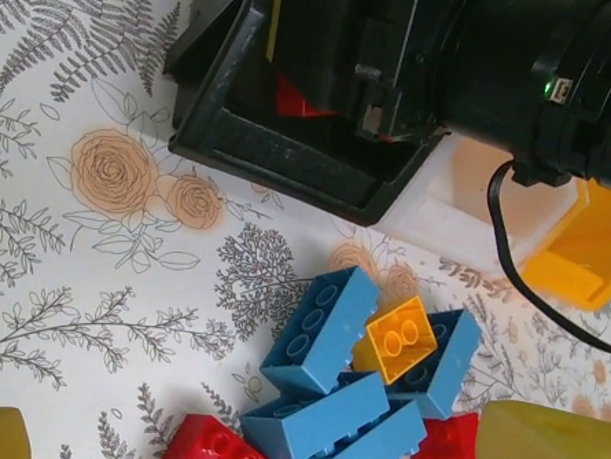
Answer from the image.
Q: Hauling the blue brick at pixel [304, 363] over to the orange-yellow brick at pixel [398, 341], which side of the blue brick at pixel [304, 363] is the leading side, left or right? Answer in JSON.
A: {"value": "right"}
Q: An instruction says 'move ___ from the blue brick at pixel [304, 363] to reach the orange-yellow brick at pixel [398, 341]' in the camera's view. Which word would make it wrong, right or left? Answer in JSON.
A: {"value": "left"}
